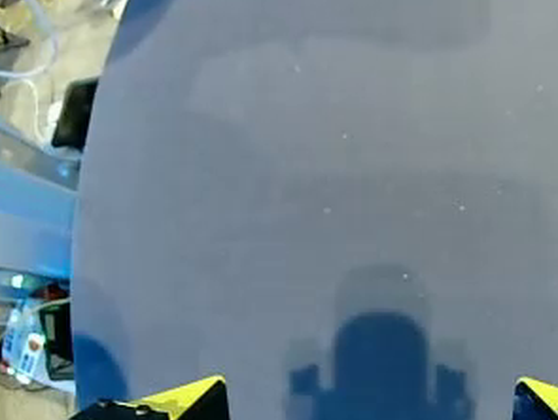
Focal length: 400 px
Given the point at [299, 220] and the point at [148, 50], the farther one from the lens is the point at [148, 50].
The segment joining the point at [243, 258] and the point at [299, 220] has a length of 2.1 in.
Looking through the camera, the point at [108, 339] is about 13.0 in away.
